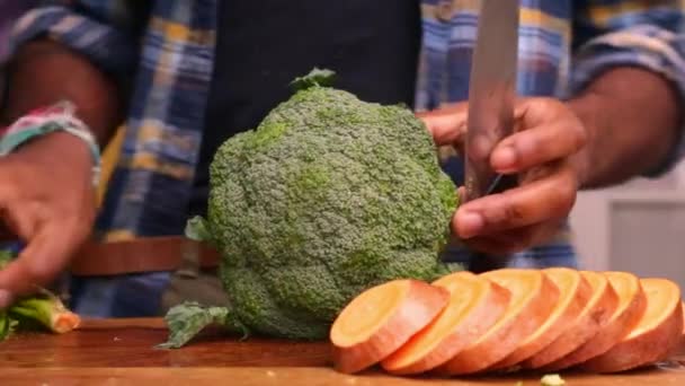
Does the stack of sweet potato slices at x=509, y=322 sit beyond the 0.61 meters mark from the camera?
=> yes
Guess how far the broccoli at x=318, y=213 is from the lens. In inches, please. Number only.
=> 39.5
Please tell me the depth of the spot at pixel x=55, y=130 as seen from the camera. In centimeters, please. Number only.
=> 117.4
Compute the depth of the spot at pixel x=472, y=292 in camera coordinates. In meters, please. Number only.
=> 0.940
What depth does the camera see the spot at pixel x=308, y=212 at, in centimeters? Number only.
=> 100.3
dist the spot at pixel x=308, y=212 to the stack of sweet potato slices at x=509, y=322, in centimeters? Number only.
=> 15.4
